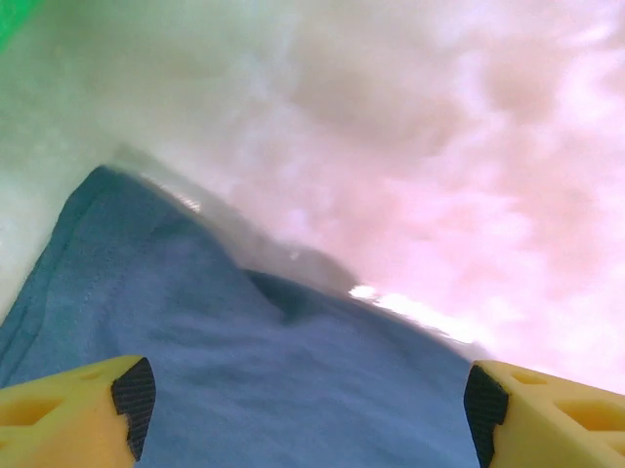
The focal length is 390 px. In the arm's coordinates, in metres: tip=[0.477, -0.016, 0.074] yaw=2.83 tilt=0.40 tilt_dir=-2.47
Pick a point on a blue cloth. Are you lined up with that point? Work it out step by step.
Blue cloth: at (278, 374)
Going straight down, the gripper lands at: (279, 314)
Offset right in the picture ≈ 0.000 m
Offset up in the picture ≈ -0.023 m
Picture right, in the arm's axes = (cos(yaw), sin(yaw)) = (cos(2.83), sin(2.83)) = (-0.952, 0.307)
Picture up, in the arm's axes = (-sin(yaw), cos(yaw)) = (-0.307, -0.952)
Move = offset right · picture right + offset up · picture up = 0.000 · (-0.952, 0.307) + (-0.023) · (-0.307, -0.952) = (0.007, 0.022) m
Target = tip + move = (0.477, -0.016) + (0.007, 0.022) = (0.484, 0.006) m
Length of the move = √(0.007² + 0.022²) = 0.023 m
Lined up (within 0.02 m)? 0.023 ≥ 0.02, so no
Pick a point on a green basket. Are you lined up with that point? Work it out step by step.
Green basket: at (16, 19)
Going straight down, the gripper lands at: (279, 314)
Offset right in the picture ≈ -0.080 m
Offset up in the picture ≈ 0.097 m
Picture right, in the arm's axes = (cos(yaw), sin(yaw)) = (cos(2.83), sin(2.83)) = (-0.952, 0.307)
Picture up, in the arm's axes = (-sin(yaw), cos(yaw)) = (-0.307, -0.952)
Move = offset right · picture right + offset up · picture up = -0.080 · (-0.952, 0.307) + 0.097 · (-0.307, -0.952) = (0.046, -0.117) m
Target = tip + move = (0.477, -0.016) + (0.046, -0.117) = (0.523, -0.133) m
Length of the move = √(0.046² + (-0.117)²) = 0.126 m
Lined up (within 0.02 m)? 0.126 ≥ 0.02, so no
